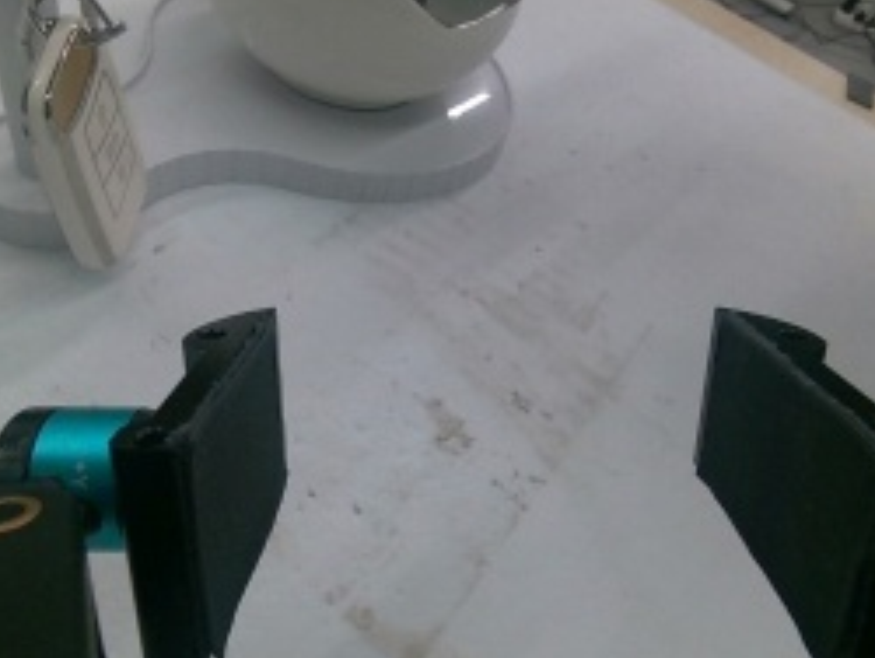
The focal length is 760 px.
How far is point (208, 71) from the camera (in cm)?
31.8
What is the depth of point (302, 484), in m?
0.225
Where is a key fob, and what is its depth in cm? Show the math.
Pixel: (85, 145)
Edge pixels: (50, 28), (116, 260)
Span in the image = sqrt((116 - 50)^2 + (260 - 28)^2) = 241 px
Real span ≈ 7.0 cm
Depth = focal length * real span / span in the image = 760 * 7.0 / 241 = 22.1 cm
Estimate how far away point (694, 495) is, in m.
0.262
